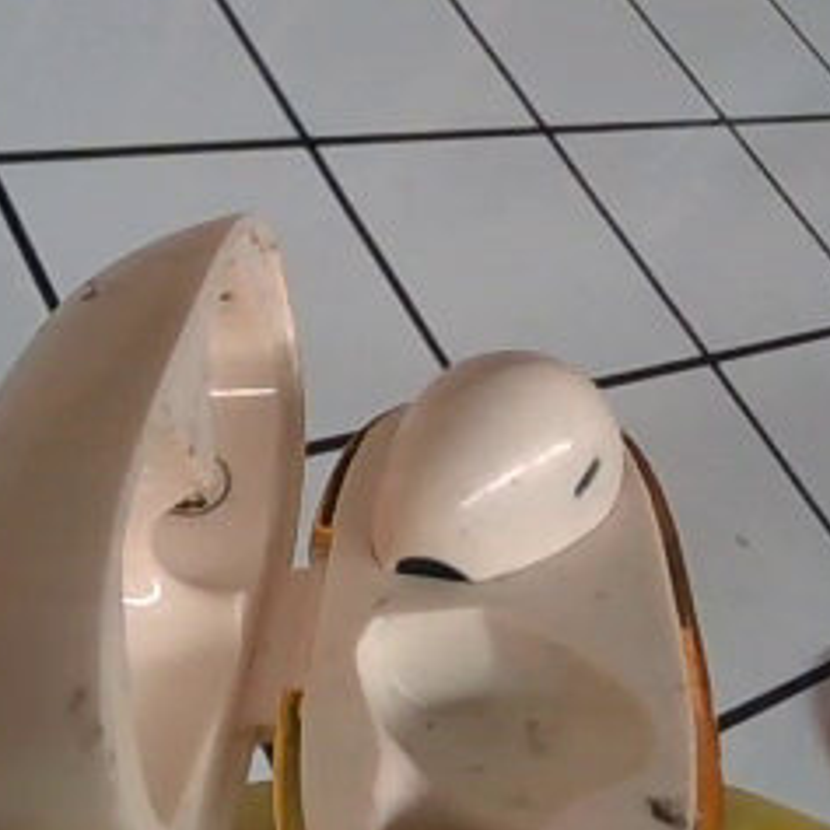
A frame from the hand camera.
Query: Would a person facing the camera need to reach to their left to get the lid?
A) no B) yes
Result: A
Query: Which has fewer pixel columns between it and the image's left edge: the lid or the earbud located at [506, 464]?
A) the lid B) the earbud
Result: A
